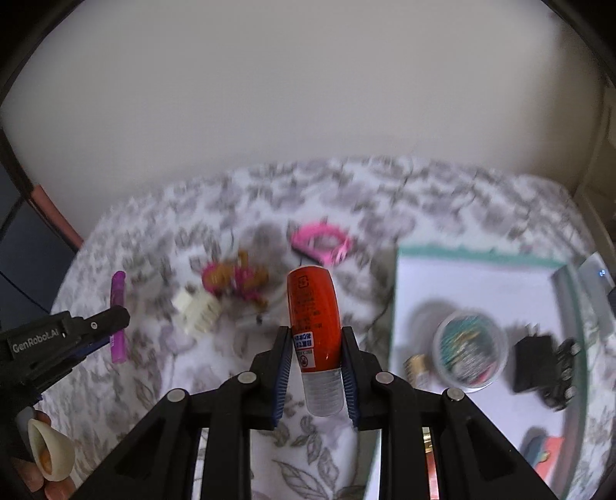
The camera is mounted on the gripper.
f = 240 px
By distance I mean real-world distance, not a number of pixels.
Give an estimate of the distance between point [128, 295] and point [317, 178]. 366 millimetres
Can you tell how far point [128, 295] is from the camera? 306 millimetres
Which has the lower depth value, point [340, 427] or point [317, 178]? Point [340, 427]
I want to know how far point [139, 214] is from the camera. 447 millimetres
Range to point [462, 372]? 143 millimetres
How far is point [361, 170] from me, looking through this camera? 338 millimetres
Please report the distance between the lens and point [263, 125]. 355 millimetres
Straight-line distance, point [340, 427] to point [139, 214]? 585 millimetres
